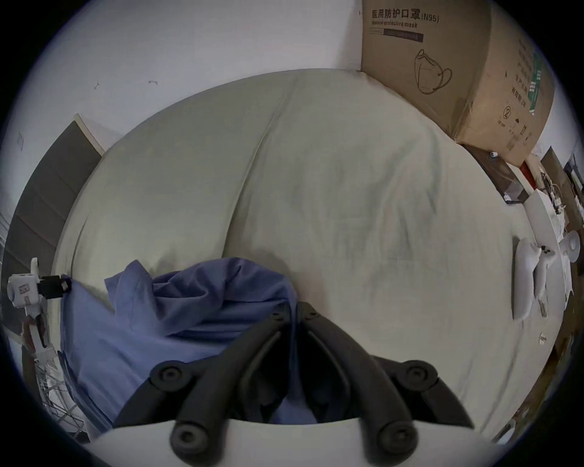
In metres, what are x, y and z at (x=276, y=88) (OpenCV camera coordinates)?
(-0.041, -0.389, 0.357)

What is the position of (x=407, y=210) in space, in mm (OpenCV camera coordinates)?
(119, -24, 153)

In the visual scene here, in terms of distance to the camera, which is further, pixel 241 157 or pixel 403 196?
pixel 241 157

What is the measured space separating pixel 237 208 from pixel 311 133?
0.516ft

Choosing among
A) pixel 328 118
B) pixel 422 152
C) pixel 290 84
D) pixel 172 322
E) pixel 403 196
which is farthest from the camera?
pixel 290 84

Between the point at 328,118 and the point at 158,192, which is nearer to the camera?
the point at 158,192

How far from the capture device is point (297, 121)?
247 millimetres

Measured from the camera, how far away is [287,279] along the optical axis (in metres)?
0.131

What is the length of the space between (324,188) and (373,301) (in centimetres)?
11.7

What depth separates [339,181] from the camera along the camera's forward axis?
17.5cm

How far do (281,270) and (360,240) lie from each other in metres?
0.072

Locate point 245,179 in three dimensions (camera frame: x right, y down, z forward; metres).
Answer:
(-0.055, -0.063, 0.190)

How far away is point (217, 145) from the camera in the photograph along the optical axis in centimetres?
23.8

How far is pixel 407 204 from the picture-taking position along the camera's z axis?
0.510 ft

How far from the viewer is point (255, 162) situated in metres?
0.203

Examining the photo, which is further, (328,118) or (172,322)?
(328,118)

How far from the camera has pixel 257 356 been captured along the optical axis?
56 millimetres

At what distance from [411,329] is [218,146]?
330mm

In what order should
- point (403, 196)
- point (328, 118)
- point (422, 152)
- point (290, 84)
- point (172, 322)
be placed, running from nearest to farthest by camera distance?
point (172, 322) → point (403, 196) → point (422, 152) → point (328, 118) → point (290, 84)

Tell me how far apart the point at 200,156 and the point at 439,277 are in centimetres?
34.3

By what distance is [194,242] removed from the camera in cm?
15.9

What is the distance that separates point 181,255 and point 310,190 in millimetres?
149

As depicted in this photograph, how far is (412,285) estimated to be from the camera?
0.120m
